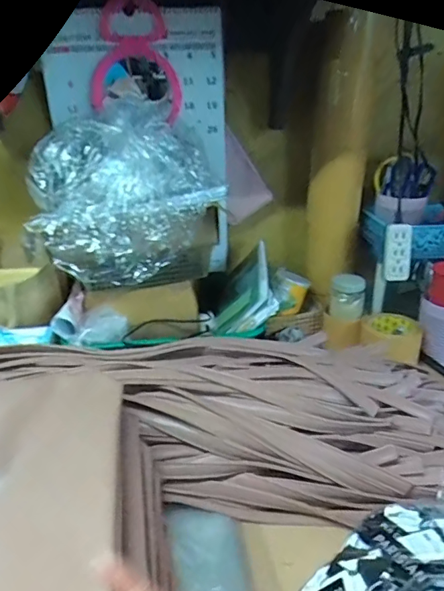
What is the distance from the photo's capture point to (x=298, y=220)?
98.5 cm

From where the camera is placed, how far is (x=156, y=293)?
2.691 feet

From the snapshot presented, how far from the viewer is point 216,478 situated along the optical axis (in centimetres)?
54.7

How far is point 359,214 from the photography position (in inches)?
36.01

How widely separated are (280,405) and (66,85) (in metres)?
0.651

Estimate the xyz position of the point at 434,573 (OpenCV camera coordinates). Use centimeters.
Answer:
(19.1, 24.9, 41.6)

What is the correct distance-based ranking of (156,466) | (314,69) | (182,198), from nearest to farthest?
(156,466), (182,198), (314,69)

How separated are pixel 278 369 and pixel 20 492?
1.120 ft

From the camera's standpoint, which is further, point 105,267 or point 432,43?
point 432,43

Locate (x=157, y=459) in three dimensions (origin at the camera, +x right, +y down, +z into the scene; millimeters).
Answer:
(-76, 195, 552)

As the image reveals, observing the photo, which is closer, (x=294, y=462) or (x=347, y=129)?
(x=294, y=462)

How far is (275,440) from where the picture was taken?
1.833 ft

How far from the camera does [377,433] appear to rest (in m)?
0.589

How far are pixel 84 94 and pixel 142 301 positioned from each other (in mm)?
381

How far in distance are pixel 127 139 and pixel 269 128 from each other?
14.19 inches

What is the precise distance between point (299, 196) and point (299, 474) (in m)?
0.616

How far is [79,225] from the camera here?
644mm

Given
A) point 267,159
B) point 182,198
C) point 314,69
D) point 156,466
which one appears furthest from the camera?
point 267,159

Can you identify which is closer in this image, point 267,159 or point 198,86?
point 198,86

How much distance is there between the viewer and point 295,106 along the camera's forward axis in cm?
85.2

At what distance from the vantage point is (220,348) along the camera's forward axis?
2.274ft

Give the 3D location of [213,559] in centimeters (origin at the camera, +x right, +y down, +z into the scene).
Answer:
(-0.9, 27.7, 48.7)

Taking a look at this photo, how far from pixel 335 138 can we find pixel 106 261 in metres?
0.482
